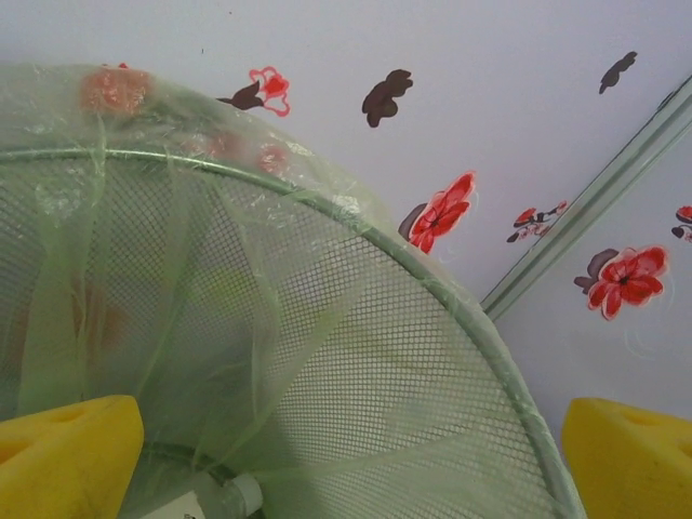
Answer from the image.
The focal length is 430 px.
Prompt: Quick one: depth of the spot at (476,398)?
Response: 0.195 metres

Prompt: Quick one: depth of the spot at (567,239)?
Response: 0.603 metres

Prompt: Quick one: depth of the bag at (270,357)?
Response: 0.282 metres

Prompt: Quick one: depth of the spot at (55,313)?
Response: 0.225 metres

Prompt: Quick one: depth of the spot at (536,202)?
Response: 0.525 metres

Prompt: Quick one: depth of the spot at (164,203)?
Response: 0.214 metres

